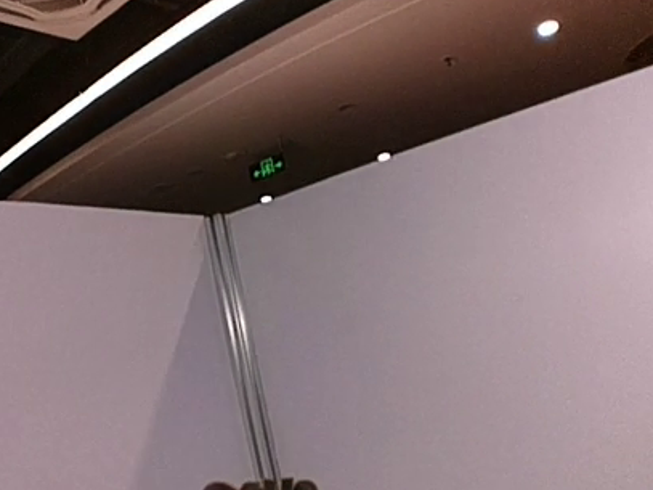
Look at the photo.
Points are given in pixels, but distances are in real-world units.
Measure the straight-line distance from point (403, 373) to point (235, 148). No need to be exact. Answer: About 317 cm, straight-line.
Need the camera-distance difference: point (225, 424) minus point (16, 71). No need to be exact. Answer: That's about -202 cm.
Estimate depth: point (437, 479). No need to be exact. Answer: Roughly 72 cm.
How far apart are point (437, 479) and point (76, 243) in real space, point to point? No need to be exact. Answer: Roughly 60 cm in a straight line.
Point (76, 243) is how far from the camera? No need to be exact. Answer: That's 67 cm.
